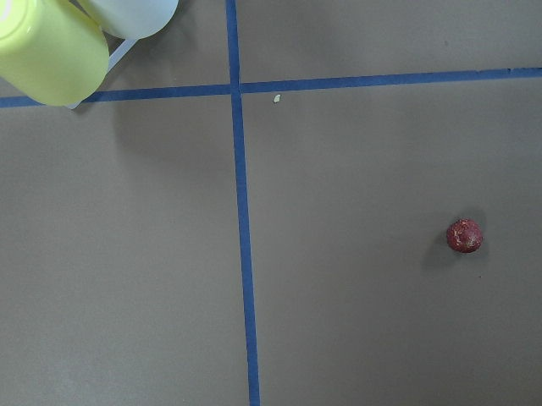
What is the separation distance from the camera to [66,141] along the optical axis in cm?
37.3

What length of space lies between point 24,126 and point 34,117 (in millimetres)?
13

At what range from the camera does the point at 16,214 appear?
0.373m

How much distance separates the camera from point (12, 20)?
0.707 ft

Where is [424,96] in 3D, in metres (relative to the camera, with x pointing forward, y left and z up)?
(0.378, -0.147, 0.104)

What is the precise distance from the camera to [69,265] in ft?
1.226

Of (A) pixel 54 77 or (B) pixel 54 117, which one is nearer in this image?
(A) pixel 54 77

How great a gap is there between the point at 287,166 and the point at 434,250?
162 millimetres

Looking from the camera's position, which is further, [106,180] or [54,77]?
[106,180]

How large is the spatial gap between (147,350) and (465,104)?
1.261 ft

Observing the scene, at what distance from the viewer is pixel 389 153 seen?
0.377 meters

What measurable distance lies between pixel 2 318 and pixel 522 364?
0.501 m

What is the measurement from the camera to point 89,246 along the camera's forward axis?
374mm

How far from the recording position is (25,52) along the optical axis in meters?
0.227

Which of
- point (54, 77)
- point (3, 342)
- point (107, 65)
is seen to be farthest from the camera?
point (3, 342)

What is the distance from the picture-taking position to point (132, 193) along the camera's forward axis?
14.74 inches

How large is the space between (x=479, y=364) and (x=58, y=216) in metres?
0.427

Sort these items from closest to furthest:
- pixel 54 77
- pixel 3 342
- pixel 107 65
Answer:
pixel 54 77 → pixel 107 65 → pixel 3 342

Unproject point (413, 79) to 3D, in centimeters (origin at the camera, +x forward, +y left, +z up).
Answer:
(37.7, -13.6, 12.1)

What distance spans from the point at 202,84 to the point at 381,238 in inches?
8.87

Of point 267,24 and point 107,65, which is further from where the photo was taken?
point 267,24

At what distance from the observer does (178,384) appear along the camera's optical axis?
375 mm

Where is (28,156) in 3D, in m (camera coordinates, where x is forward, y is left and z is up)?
(0.373, 0.231, 0.046)
